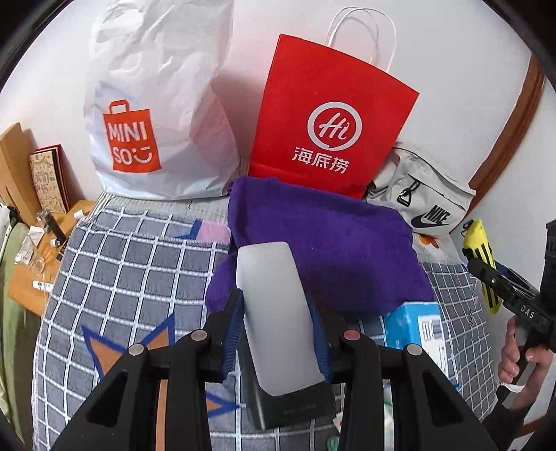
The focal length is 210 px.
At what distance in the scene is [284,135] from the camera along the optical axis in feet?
0.974

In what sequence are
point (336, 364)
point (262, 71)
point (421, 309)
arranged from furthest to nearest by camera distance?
point (262, 71) → point (421, 309) → point (336, 364)

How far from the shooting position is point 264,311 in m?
0.097

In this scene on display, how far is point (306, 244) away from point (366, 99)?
24.3cm

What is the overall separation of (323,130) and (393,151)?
0.176 meters

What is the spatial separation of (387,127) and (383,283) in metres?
0.254

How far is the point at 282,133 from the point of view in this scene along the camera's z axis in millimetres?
294

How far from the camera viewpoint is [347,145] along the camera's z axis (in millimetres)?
301

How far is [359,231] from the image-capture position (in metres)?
0.377

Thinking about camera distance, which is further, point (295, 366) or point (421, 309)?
point (421, 309)

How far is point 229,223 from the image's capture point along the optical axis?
0.903ft

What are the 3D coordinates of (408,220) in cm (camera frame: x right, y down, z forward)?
(29.7, -4.7, 40.6)

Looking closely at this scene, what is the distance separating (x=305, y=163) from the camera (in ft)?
1.103

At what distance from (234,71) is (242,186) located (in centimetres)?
21.9

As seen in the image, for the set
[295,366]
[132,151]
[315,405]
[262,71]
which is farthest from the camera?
[262,71]

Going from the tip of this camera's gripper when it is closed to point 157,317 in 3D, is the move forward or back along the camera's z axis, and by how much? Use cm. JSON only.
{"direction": "forward", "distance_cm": 8.1}

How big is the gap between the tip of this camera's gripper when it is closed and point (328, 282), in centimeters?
18.3

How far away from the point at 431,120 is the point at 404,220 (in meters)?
0.270

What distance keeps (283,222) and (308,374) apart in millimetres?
267

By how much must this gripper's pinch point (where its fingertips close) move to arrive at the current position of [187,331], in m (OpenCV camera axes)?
(-0.096, 0.064, 0.075)

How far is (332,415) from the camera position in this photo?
14.1 cm

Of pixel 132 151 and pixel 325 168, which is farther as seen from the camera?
pixel 325 168

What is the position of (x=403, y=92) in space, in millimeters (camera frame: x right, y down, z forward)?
(193, -223, 216)

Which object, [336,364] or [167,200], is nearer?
[336,364]

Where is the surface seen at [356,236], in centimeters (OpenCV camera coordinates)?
(14.9, -0.9, 36.7)

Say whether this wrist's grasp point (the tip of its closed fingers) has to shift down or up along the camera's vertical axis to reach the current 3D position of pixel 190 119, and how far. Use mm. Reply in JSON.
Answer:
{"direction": "up", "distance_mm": 166}

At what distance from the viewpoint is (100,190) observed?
12.07 inches
